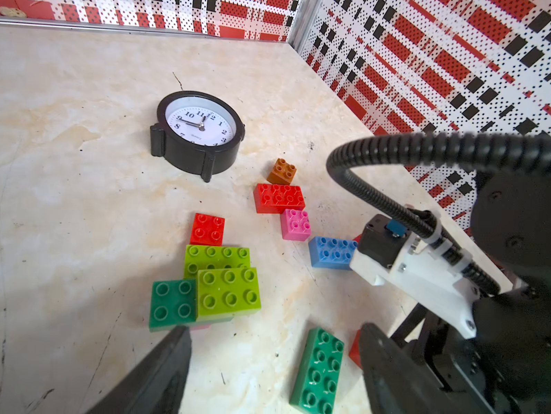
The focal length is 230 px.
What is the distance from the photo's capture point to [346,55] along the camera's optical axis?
0.597 meters

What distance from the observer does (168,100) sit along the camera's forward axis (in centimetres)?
28.5

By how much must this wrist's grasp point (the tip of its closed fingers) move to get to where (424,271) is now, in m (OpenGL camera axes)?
(0.103, 0.008, -0.065)

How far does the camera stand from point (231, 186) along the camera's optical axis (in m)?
0.306

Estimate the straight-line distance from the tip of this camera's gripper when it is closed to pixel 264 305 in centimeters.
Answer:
15.5

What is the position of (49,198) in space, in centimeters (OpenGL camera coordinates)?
(-21.3, 0.8, -21.7)

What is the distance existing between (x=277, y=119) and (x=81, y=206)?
313 millimetres

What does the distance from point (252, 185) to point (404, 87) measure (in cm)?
44.7

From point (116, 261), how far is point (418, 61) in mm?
628

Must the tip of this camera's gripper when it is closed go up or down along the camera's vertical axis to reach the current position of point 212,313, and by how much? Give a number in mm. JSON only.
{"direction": "down", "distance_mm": 21}

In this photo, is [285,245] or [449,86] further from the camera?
[449,86]

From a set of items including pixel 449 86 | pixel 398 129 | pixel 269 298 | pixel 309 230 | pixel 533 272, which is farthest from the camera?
pixel 398 129

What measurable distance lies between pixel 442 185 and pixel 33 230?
68.4 centimetres

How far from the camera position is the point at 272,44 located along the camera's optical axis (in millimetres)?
581

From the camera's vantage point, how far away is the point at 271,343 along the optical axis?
227 millimetres

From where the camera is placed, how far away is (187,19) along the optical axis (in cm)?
48.7

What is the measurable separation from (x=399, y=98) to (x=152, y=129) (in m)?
0.536

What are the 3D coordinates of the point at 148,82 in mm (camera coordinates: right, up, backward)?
(-191, 174, -346)

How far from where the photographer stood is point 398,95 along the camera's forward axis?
543 millimetres

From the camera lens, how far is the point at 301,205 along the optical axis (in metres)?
0.307

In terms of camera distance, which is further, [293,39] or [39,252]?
[293,39]

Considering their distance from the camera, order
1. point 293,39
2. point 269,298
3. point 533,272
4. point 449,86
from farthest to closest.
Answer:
point 293,39 > point 449,86 > point 269,298 > point 533,272

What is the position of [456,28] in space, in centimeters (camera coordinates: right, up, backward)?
(33.9, 31.5, -43.7)

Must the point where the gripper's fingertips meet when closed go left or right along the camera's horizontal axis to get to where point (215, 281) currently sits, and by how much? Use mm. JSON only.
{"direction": "left", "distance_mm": 45}

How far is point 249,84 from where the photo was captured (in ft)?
1.467

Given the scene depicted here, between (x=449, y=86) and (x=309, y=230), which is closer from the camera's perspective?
(x=309, y=230)

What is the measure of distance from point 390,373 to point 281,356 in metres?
0.178
